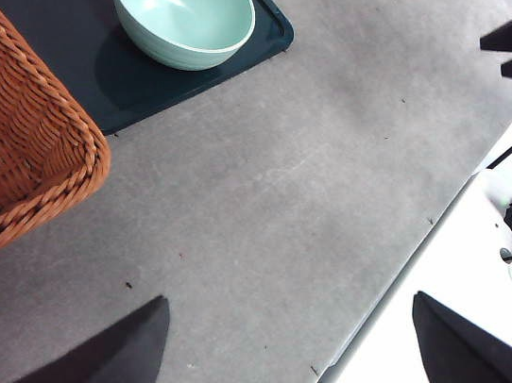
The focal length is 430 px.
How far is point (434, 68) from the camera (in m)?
0.60
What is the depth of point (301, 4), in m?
0.52
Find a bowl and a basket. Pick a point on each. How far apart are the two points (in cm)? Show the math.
Bowl: pixel (183, 15), depth ≈ 42.3 cm
Basket: pixel (35, 156), depth ≈ 29.7 cm
Difference across the image ≈ 16.7 cm
Depth difference = 42.3 − 29.7 = 12.6 cm
Straight-line distance = √(difference across the image² + depth difference²) = √(16.7² + 12.6²) = 20.9 cm
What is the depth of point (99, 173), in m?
0.27
